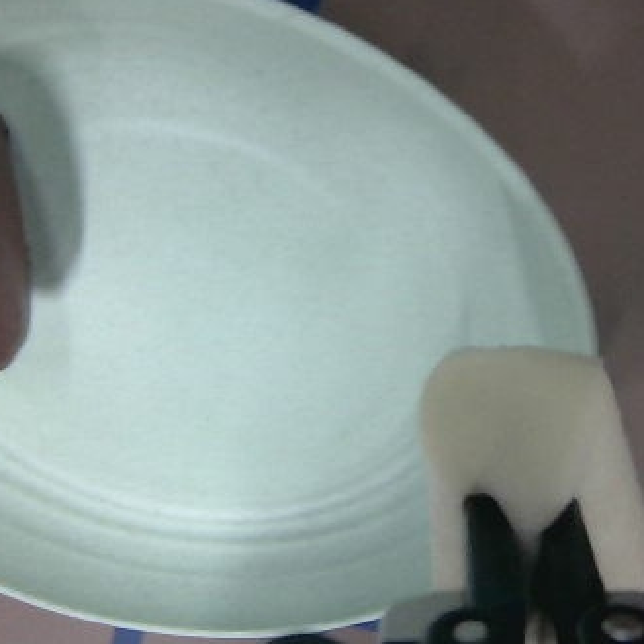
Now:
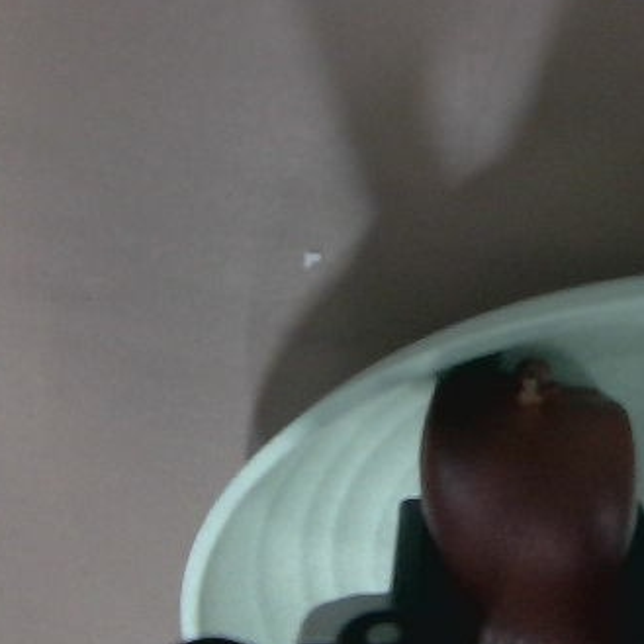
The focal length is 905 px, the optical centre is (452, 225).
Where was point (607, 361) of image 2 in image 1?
[39, 68]
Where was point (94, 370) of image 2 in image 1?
out of view
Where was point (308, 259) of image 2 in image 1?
out of view
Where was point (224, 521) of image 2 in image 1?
out of view
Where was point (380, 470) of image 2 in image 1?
out of view
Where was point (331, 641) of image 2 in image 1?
on the gripper
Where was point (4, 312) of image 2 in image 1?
out of view
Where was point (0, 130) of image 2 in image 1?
out of view
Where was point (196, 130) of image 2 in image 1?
out of view
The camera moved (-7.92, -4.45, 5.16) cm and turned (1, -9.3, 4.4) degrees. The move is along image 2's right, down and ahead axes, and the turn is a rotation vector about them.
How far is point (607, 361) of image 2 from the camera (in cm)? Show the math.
In image 1: (39, 68)
Lens distortion: small
Without the rotation = (39, 68) rotated by (-1, 9.3, -4.4) degrees = (197, 118)
Parallax in x = 197 − 607 = -410 px
Pixels from centre = 197 − 452 = -255 px
Depth = (focal length × move right − pixels from centre × move ahead) ÷ parallax = (905 × (-7.92) − (-255) × 5.16) ÷ (-410) = (-7167.6 − (-1315.8)) ÷ (-410) = -5851.8 ÷ (-410) = 14.3 cm
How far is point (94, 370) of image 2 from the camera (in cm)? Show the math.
In image 1: out of view, so can't triangulate
Estimated depth ≈ 16.5 cm
